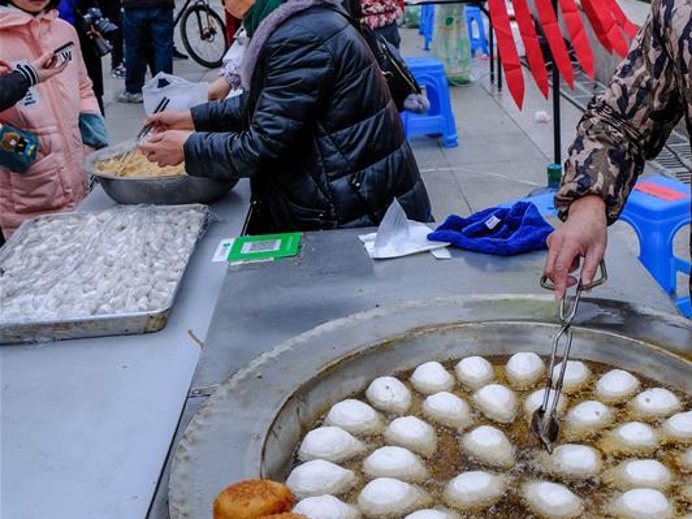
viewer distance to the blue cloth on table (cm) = 201
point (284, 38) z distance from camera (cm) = 215
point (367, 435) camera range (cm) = 148
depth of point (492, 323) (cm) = 166
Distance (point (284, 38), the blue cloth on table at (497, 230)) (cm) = 56
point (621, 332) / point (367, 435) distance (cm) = 40
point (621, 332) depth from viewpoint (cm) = 161
